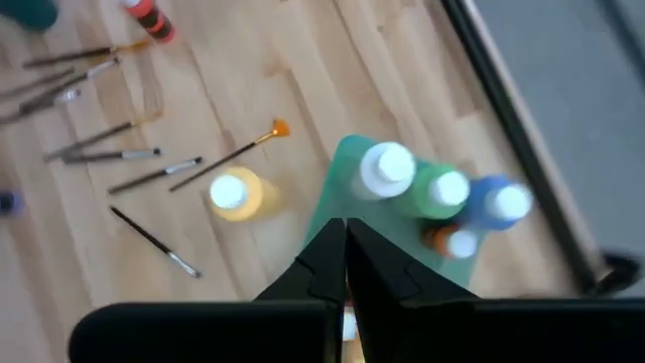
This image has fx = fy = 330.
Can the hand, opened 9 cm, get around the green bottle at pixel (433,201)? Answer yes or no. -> yes
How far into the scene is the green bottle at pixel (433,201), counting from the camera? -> Looks like 28.1 cm.
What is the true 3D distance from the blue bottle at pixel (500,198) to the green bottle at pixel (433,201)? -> Roughly 5.1 cm.
